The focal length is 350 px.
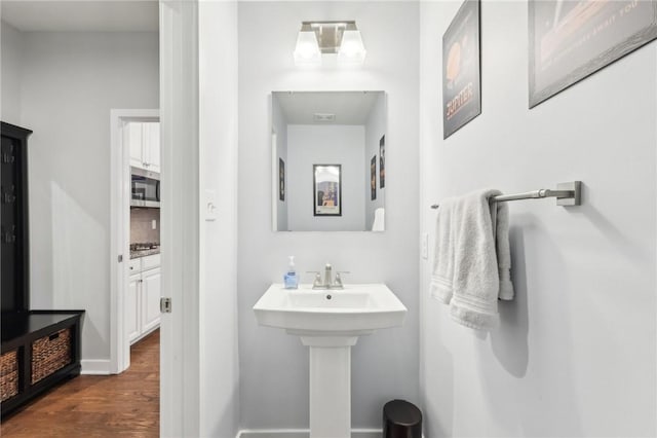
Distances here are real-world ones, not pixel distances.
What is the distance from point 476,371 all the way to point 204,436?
107 cm

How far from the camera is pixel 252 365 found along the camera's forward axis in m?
1.96

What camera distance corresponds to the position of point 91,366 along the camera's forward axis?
110 inches

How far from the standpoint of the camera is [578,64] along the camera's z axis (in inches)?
28.8

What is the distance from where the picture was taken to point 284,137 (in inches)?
78.6

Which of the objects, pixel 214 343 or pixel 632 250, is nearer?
pixel 632 250

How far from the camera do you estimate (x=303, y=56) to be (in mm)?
1889

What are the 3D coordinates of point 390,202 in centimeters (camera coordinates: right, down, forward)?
(35, -10, 197)

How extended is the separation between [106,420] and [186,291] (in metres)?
1.62

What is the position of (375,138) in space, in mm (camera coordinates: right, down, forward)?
(268, -462, 1984)

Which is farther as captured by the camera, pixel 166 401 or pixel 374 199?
pixel 374 199

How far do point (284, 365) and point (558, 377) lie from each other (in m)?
1.47

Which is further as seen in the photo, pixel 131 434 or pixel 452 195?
pixel 131 434

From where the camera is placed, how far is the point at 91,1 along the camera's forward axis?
2396 mm

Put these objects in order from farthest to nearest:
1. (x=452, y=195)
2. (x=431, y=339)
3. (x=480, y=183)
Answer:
(x=431, y=339)
(x=452, y=195)
(x=480, y=183)

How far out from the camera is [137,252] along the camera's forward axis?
3.34 meters

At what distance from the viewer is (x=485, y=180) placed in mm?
1175

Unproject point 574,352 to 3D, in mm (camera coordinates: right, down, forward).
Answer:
(540, 292, 760)

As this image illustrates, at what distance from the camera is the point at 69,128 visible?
9.10 ft

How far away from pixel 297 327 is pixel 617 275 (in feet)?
3.64

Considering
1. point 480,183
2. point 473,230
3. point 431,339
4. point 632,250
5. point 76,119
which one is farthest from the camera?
point 76,119

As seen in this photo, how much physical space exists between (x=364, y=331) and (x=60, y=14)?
3.11m

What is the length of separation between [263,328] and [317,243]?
571 millimetres
